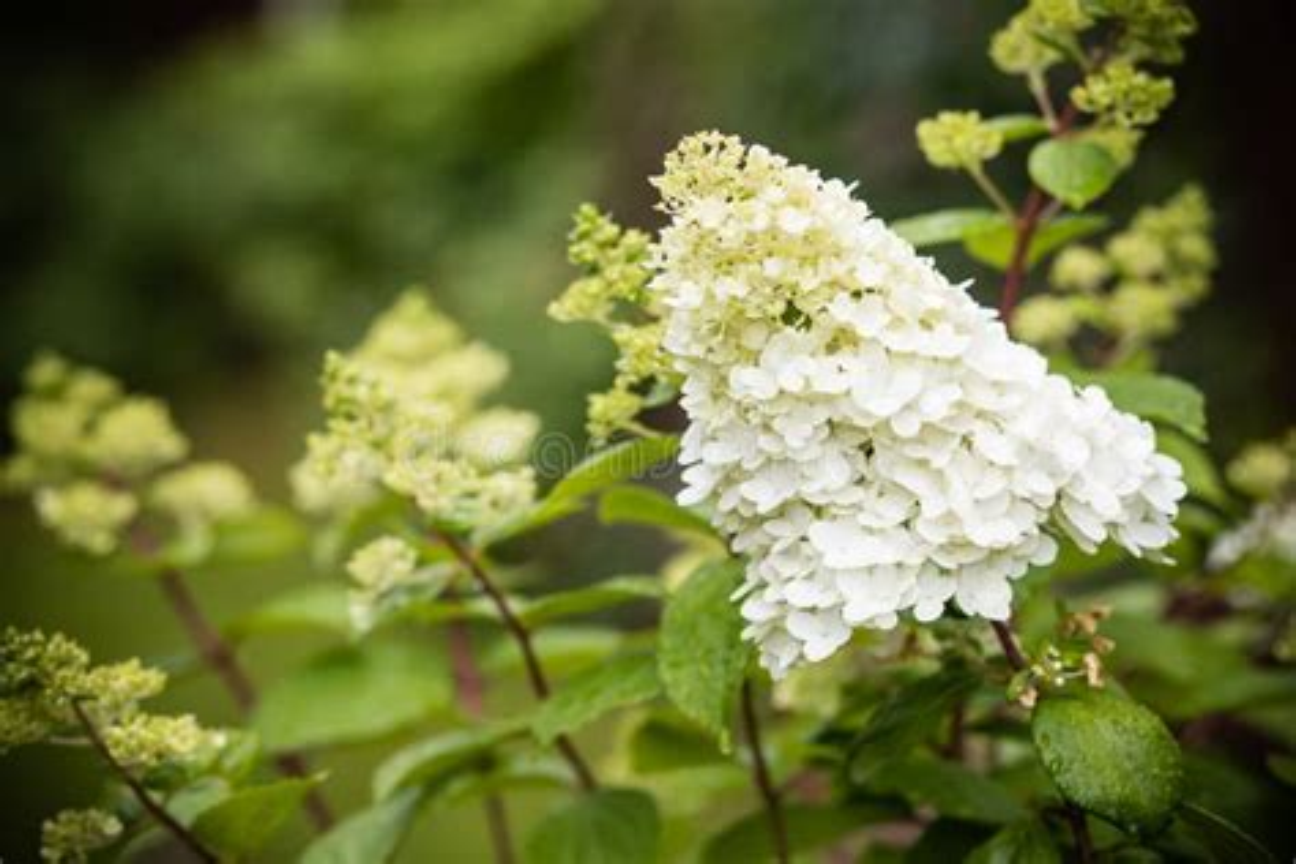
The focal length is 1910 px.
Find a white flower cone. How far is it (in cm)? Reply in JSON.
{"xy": [870, 414], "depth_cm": 62.9}
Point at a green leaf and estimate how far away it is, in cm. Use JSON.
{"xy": [354, 695], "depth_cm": 89.3}
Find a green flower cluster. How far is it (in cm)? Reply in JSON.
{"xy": [416, 425], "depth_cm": 75.4}
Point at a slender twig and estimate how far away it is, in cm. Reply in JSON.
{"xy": [233, 679], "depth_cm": 94.8}
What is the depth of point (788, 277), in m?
0.637
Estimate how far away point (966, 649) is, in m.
0.714
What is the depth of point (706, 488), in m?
0.649
